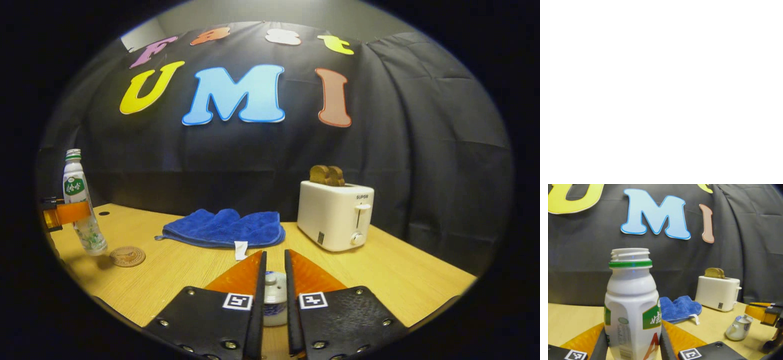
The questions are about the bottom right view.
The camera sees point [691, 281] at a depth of 27.9 in.
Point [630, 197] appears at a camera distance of 18.4 in.
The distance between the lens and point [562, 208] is 12.1 in.
